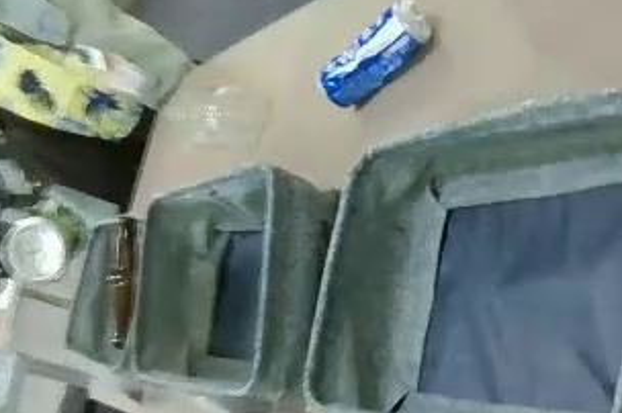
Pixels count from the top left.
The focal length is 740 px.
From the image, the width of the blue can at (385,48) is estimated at 57 millimeters.
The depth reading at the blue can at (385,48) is 711 millimeters.
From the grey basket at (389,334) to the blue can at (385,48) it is 290 millimeters.
